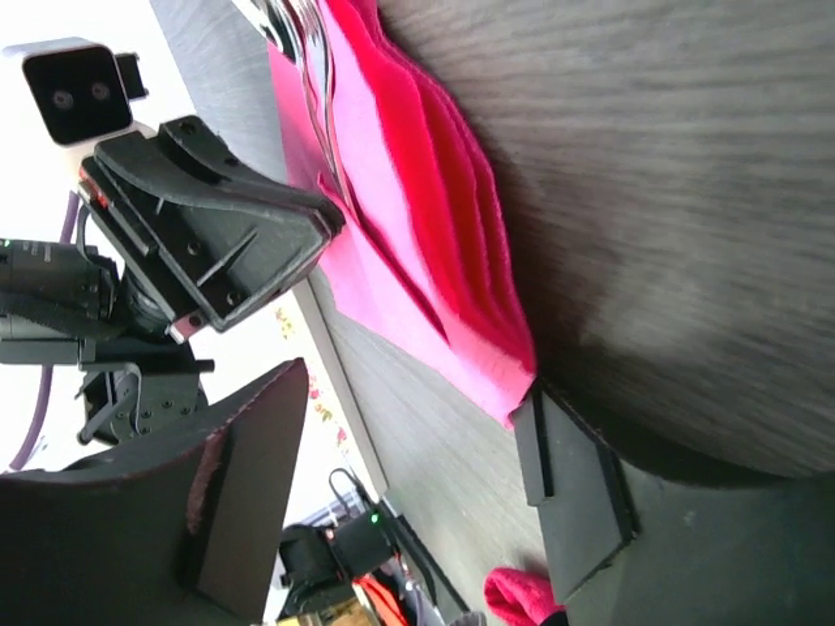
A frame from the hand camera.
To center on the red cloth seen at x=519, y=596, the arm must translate right.
